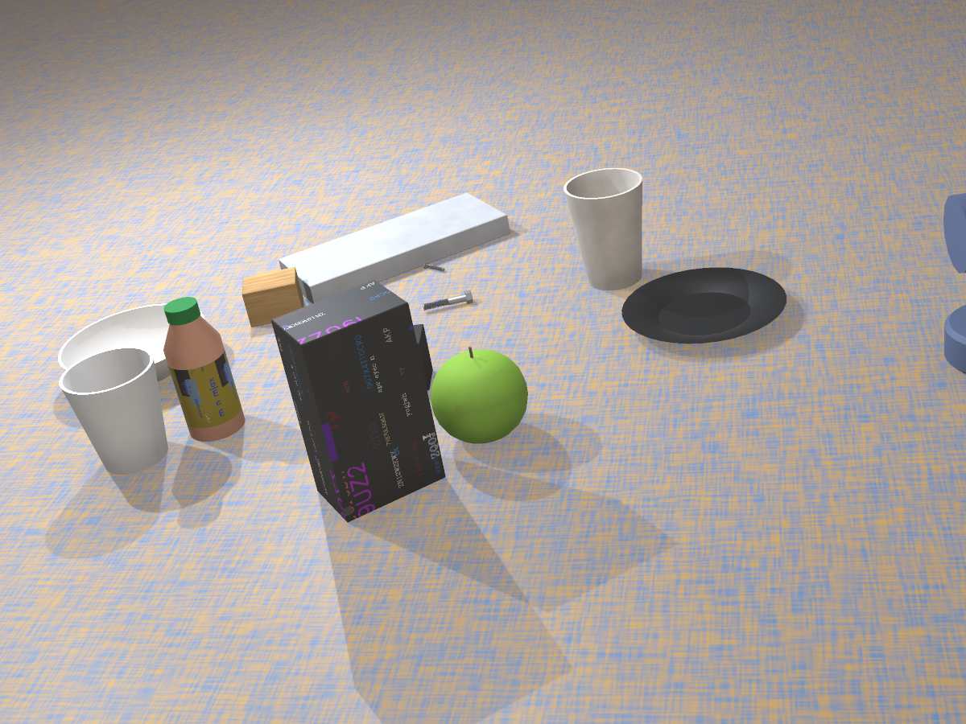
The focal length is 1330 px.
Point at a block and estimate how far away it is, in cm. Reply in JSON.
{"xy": [271, 295], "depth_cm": 141.1}
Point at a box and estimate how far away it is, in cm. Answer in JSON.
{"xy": [361, 398], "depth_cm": 103.9}
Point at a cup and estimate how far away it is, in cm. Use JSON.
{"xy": [120, 409], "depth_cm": 115.9}
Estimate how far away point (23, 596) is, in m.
1.059
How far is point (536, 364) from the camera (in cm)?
125.3
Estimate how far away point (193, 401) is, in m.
1.206
